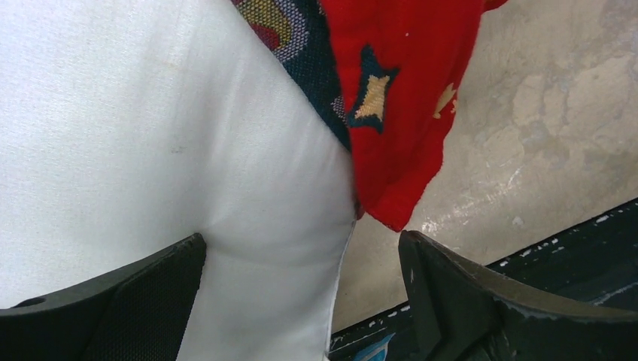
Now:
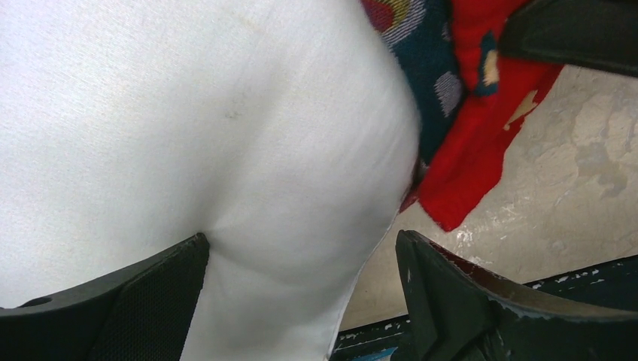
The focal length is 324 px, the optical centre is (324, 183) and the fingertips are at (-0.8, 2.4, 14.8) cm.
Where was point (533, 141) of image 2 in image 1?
[477, 127]
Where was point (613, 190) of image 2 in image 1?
[558, 162]
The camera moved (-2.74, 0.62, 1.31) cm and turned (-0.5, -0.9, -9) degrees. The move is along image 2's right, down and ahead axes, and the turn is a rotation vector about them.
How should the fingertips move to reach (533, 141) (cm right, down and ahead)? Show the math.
In image 1: (477, 127)
Lens distortion: small
With the camera's turn undone = (477, 127) rotated by (0.5, 0.9, 9) degrees = (491, 149)
Disparity in x = 491 - 533 = -42 px
Pixels from centre = 491 - 324 = 167 px
Depth = (focal length * move right - pixels from centre * move ahead) / disparity = (324 * (-2.74) - 167 * 1.31) / (-42) = (-887.76 - 218.77) / (-42) = -1106.53 / (-42) = 26.3 cm
Right of the camera ~ 17.1 cm
Down from the camera ~ -3.5 cm
Offset = (right, down, depth) - fingertips = (17.1, -3.5, 26.3) - (-0.8, 2.4, 14.8) = (17.9, -5.9, 11.5) cm
Is that point where the fingertips would close? no
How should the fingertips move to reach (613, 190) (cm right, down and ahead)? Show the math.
In image 1: (558, 162)
Lens distortion: small
With the camera's turn undone = (558, 162) rotated by (0.5, 0.9, 9) degrees = (566, 197)
Disparity in x = 566 - 613 = -47 px
Pixels from centre = 566 - 324 = 242 px
Depth = (focal length * move right - pixels from centre * move ahead) / disparity = (324 * (-2.74) - 242 * 1.31) / (-47) = (-887.76 - 317.02) / (-47) = -1204.78 / (-47) = 25.6 cm
Right of the camera ~ 23.2 cm
Down from the camera ~ 0.6 cm
Offset = (right, down, depth) - fingertips = (23.2, 0.6, 25.6) - (-0.8, 2.4, 14.8) = (24.0, -1.8, 10.8) cm
Is that point where the fingertips would close? no
